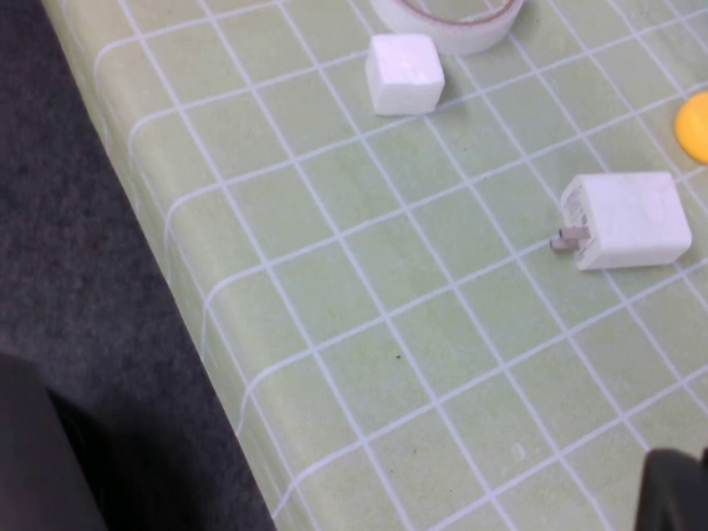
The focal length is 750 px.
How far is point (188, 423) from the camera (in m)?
0.824
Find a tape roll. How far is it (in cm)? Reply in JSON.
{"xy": [457, 37], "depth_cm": 41.8}
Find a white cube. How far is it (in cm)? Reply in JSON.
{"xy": [402, 67], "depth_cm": 38.3}
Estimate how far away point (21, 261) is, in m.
0.861
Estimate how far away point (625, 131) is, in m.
0.429
